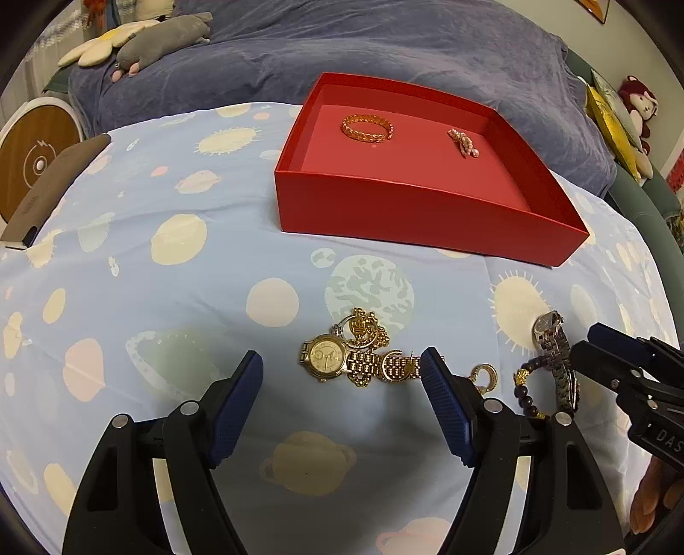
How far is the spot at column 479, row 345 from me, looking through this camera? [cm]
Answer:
About 14.5 cm
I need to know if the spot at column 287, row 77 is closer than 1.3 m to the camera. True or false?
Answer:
True
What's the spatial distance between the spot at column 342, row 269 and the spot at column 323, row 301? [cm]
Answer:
About 2.3 cm
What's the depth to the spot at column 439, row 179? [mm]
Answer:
About 224 mm
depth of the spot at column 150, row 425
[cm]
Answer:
About 6.4 cm
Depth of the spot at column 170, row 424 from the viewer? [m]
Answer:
About 0.060 m
